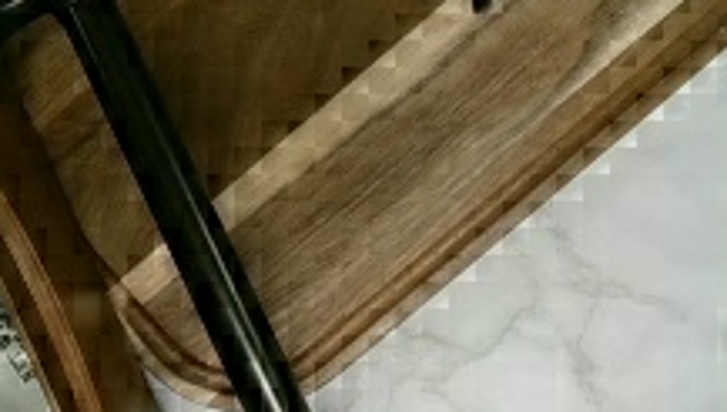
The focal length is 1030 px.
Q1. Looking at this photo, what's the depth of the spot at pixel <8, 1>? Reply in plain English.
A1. Measured from the camera, the spot at pixel <8, 1> is 36.3 centimetres away.

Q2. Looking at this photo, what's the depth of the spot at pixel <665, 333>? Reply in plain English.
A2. Measured from the camera, the spot at pixel <665, 333> is 44.6 centimetres away.

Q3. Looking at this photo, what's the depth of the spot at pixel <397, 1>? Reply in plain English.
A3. Measured from the camera, the spot at pixel <397, 1> is 43.5 centimetres away.

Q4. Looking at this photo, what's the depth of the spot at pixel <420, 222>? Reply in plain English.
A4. Measured from the camera, the spot at pixel <420, 222> is 43.3 centimetres away.

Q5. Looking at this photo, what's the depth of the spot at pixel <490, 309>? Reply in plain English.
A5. Measured from the camera, the spot at pixel <490, 309> is 44.4 centimetres away.

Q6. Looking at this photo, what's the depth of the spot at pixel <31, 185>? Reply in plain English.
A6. Measured from the camera, the spot at pixel <31, 185> is 37.9 centimetres away.

